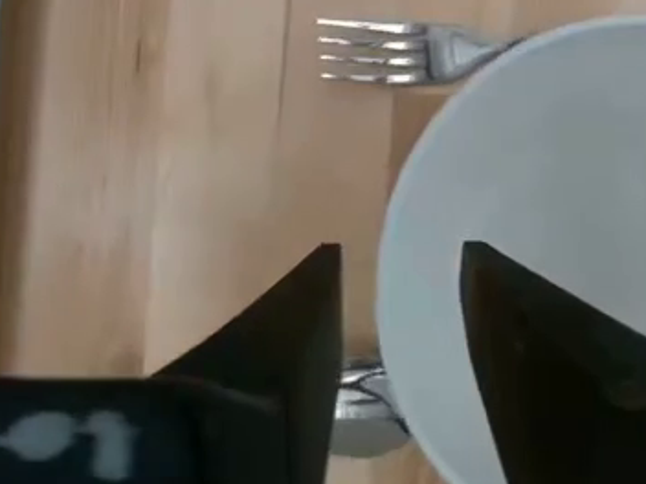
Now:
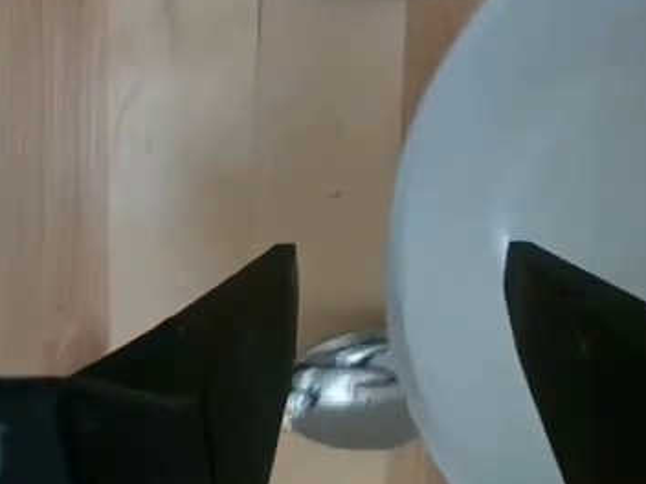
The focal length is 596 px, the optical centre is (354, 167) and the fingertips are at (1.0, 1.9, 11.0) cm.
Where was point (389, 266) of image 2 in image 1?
[378, 298]
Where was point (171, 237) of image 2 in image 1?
[200, 273]
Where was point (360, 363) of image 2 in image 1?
[353, 385]
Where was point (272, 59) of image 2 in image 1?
[289, 137]
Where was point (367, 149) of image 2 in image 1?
[357, 209]
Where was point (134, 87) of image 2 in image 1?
[178, 156]
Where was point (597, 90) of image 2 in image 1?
[536, 168]
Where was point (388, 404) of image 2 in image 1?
[373, 419]
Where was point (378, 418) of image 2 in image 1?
[366, 432]
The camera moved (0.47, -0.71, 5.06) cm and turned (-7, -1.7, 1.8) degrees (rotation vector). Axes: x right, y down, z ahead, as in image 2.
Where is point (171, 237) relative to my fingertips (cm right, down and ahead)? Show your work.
Same point in image 1: (200, 273)
Lens distortion: small
With the camera's turn undone = (200, 273) rotated by (7, 1.7, -1.8) degrees = (223, 203)
Shift in x = 223 - 171 = 52 px
Pixels from centre = 223 - 354 = -131 px
Depth = (focal length × move right - pixels from centre × move ahead) / shift = (596 × 0.47 - (-131) × 5.06) / 52 = (280.12 - (-662.86)) / 52 = 942.98 / 52 = 18.1 cm
Right of the camera = (x - centre x) × depth / focal length = (171 - 354) × 18.1 / 596 = -5.6 cm
Down from the camera = (y - centre y) × depth / focal length = (237 - 167) × 18.1 / 596 = 2.1 cm
Offset = (right, down, depth) - fingertips = (-5.6, 2.1, 18.1) - (1.0, 1.9, 11.0) = (-6.6, 0.2, 7.1) cm
Between the fingers? no
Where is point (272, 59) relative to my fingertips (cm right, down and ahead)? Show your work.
Same point in image 1: (289, 137)
Lens distortion: small
With the camera's turn undone = (289, 137) rotated by (7, 1.7, -1.8) degrees = (304, 65)
Shift in x = 304 - 272 = 32 px
Pixels from centre = 304 - 354 = -50 px
Depth = (focal length × move right - pixels from centre × move ahead) / shift = (596 × 0.47 - (-50) × 5.06) / 32 = (280.12 - (-253)) / 32 = 533.12 / 32 = 16.7 cm
Right of the camera = (x - centre x) × depth / focal length = (272 - 354) × 16.7 / 596 = -2.3 cm
Down from the camera = (y - centre y) × depth / focal length = (59 - 167) × 16.7 / 596 = -3.0 cm
Offset = (right, down, depth) - fingertips = (-2.3, -3.0, 16.7) - (1.0, 1.9, 11.0) = (-3.3, -4.9, 5.7) cm
Between the fingers? no
